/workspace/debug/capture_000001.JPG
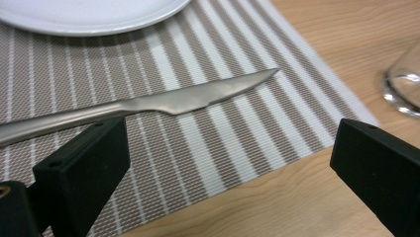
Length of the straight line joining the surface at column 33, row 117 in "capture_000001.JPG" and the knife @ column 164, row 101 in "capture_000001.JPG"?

Estimated: 8.1 centimetres.

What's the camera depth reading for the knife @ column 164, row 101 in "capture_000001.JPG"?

Around 15.3 centimetres.

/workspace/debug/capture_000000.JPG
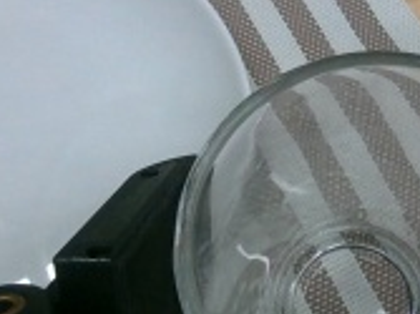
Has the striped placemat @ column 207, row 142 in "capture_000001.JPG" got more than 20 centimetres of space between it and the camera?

nope

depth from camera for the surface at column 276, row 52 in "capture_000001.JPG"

Roughly 20.3 centimetres from the viewpoint.

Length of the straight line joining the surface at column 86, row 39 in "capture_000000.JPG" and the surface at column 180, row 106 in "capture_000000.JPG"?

I get 5.1 centimetres.

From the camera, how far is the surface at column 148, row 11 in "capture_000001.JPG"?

20.2 centimetres or so.

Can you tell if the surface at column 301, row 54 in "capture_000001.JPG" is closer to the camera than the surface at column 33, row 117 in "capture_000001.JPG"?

nope

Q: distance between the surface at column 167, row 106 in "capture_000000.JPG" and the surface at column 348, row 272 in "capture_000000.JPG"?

The distance is about 9.1 centimetres.

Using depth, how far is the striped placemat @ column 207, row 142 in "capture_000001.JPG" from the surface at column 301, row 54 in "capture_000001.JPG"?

I get 13.4 centimetres.

